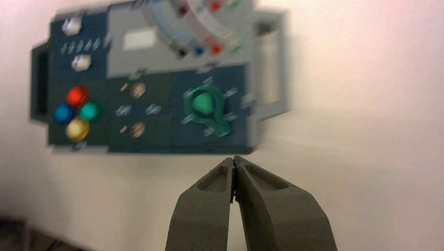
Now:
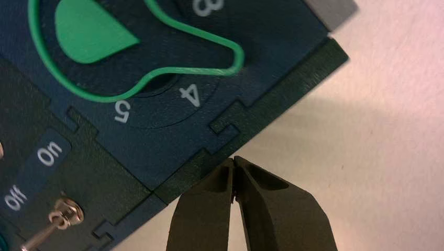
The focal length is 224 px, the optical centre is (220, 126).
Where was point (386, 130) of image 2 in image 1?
[292, 75]
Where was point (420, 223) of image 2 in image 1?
[326, 126]
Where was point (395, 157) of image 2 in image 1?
[300, 88]
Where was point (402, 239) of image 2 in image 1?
[320, 139]
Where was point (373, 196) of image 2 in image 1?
[297, 114]
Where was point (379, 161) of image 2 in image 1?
[293, 92]
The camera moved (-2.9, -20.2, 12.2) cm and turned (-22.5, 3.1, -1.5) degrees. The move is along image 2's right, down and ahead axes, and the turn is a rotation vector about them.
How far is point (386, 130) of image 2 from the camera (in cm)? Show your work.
In image 1: (292, 75)
Lens distortion: small
Without the rotation = (292, 75) rotated by (22.5, -3.1, 1.5) degrees = (294, -28)
Shift in y = -28 − 130 = -158 px
Pixels from centre = -28 − 126 = -154 px
Depth = (focal length × move down − pixels from centre × move ahead) ÷ shift = (224 × (-20.2) − (-154) × 12.2) ÷ (-158) = (-4524.8 − (-1878.8)) ÷ (-158) = -2646 ÷ (-158) = 16.7 cm
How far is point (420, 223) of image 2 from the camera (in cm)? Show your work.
In image 1: (326, 126)
Lens distortion: small
Without the rotation = (326, 126) rotated by (22.5, -3.1, 1.5) degrees = (320, 37)
Shift in y = 37 − 223 = -186 px
Pixels from centre = 37 − 126 = -89 px
Depth = (focal length × move down − pixels from centre × move ahead) ÷ shift = (224 × (-20.2) − (-89) × 12.2) ÷ (-186) = (-4524.8 − (-1085.8)) ÷ (-186) = -3439 ÷ (-186) = 18.5 cm
